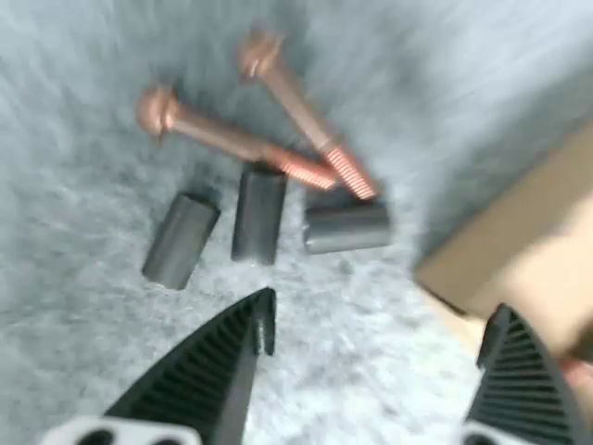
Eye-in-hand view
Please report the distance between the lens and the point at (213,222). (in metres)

0.154 metres

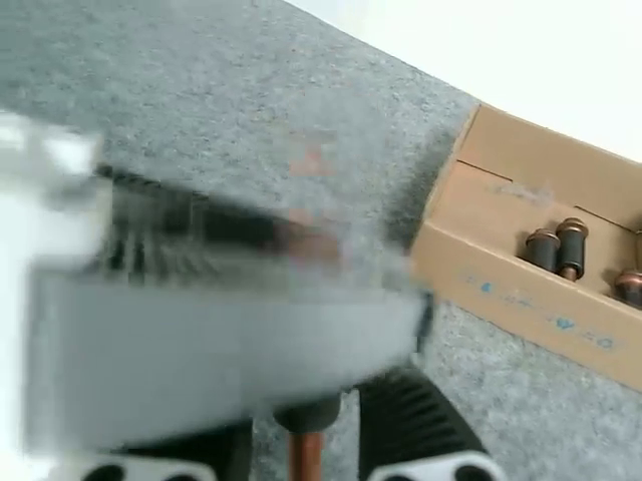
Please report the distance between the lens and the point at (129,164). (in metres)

0.305 metres

